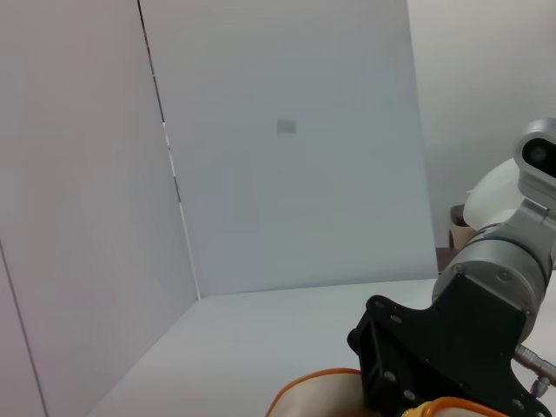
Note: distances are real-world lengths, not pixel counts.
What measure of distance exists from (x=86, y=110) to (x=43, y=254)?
0.208 metres

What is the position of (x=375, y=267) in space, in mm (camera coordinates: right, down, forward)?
(169, 92, 865)

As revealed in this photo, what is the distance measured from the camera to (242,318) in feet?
2.669

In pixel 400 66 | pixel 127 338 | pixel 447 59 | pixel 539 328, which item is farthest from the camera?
pixel 447 59

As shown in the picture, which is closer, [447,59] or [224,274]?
[224,274]

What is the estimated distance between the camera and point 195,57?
34.02 inches

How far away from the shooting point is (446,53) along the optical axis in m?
2.496

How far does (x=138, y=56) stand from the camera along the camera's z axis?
2.771 ft

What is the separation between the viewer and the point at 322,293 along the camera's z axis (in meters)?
0.858

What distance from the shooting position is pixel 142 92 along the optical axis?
84.3 centimetres

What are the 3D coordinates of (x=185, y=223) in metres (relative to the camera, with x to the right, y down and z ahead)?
(-0.153, 0.022, 0.931)

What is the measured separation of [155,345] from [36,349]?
244 millimetres

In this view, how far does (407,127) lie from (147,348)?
50.5 cm

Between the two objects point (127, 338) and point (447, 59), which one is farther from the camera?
point (447, 59)

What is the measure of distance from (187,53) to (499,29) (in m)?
2.027

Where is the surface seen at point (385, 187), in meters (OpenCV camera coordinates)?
(0.179, -0.038, 0.837)

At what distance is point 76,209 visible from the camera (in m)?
0.639

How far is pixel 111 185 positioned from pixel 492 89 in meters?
2.313

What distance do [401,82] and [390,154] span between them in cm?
10.8

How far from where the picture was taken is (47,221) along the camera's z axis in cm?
58.7

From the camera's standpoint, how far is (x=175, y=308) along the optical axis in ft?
2.817

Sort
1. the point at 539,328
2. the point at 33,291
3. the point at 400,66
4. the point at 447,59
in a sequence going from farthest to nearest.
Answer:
the point at 447,59 → the point at 400,66 → the point at 539,328 → the point at 33,291

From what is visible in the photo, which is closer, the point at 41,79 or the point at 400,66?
the point at 41,79
